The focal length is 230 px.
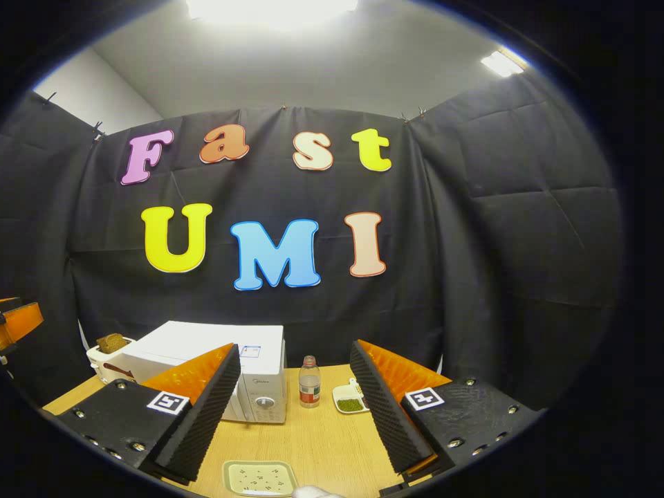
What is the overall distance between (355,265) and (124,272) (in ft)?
3.321

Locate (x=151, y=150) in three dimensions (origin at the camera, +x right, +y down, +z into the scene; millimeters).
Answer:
(-828, -557, 690)

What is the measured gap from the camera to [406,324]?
917 mm

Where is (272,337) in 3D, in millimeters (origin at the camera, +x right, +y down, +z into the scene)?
(-150, 271, 534)

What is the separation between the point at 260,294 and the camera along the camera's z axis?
2.610 ft

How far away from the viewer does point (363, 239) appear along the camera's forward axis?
0.911 metres

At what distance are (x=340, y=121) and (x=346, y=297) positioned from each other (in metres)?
0.967

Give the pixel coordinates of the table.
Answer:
[319,443]

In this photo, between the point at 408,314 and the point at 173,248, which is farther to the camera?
the point at 408,314

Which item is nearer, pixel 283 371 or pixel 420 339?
pixel 283 371

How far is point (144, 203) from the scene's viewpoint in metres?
0.681

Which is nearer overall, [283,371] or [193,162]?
[283,371]

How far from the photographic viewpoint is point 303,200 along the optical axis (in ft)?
2.851

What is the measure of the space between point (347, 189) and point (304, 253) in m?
0.364

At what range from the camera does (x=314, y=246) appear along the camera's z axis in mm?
862

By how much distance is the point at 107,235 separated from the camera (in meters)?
0.595

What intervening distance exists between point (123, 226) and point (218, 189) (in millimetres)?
494

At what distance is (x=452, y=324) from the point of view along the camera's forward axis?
0.776 metres
